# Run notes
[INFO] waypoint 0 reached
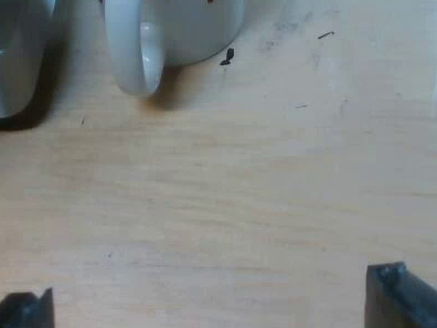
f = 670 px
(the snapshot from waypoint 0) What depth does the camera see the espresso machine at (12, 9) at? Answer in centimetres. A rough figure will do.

33 cm

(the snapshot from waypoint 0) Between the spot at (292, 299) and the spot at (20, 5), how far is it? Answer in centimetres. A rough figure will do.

19 cm

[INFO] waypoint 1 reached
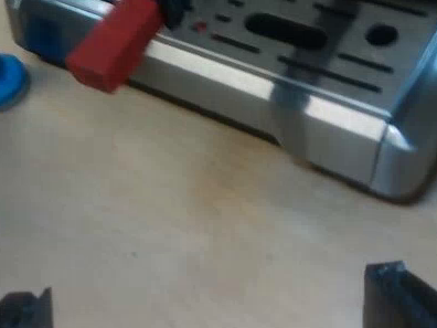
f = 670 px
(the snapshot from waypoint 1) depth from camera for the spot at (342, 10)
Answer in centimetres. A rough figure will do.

43 cm

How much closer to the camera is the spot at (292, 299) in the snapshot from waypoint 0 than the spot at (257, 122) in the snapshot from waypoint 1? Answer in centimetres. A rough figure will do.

13 cm

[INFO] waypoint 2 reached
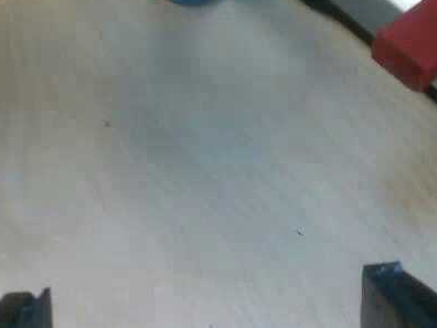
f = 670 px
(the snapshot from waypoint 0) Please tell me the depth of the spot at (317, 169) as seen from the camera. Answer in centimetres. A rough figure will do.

33 cm

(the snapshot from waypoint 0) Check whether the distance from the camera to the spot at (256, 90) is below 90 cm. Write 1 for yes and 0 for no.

1

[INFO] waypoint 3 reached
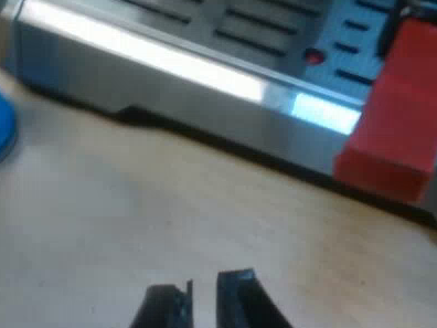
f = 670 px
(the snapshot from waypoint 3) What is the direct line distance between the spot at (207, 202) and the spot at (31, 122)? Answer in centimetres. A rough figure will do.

10 cm

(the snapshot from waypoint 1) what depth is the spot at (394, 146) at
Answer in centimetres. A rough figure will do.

37 cm

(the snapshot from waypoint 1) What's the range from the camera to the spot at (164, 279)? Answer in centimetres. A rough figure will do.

41 cm

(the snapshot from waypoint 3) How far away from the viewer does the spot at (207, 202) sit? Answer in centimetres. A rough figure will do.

33 cm

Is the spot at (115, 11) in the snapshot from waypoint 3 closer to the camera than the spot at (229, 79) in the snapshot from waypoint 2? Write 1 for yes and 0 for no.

1

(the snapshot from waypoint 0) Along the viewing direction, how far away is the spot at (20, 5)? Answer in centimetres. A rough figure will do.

33 cm

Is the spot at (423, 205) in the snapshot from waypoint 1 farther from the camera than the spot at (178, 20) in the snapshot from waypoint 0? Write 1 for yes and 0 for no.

1

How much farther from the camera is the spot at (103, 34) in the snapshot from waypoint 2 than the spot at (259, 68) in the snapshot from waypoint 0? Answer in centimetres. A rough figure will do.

6 cm

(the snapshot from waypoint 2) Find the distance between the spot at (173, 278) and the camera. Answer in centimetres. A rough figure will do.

35 cm

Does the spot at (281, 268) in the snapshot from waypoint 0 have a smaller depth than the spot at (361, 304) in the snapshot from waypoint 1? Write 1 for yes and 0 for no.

1

